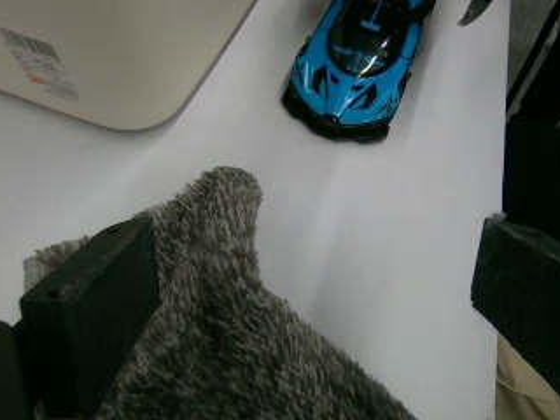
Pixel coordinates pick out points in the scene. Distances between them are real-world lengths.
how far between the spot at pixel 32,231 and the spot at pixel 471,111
Straight line: 26.6 cm.
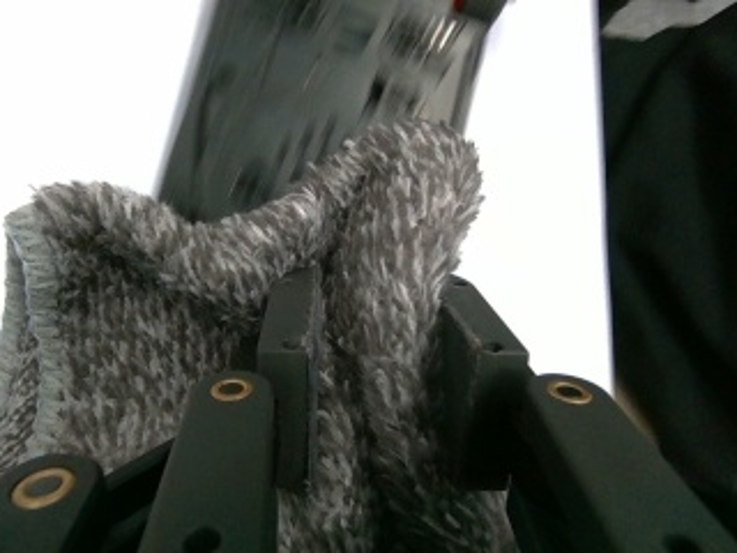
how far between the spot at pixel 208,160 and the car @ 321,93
Straight line: 3.5 cm.
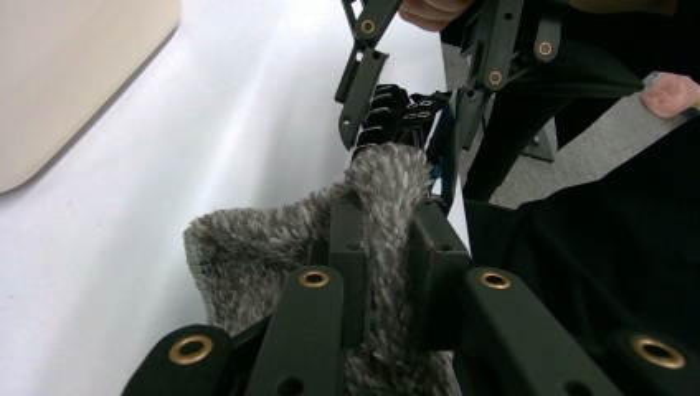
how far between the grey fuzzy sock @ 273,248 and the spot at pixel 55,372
Straight line: 16.6 cm.
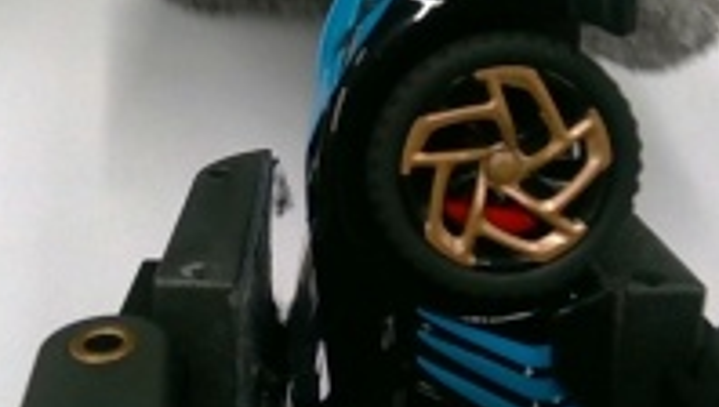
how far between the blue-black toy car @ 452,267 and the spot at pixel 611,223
Straight line: 1.5 cm.
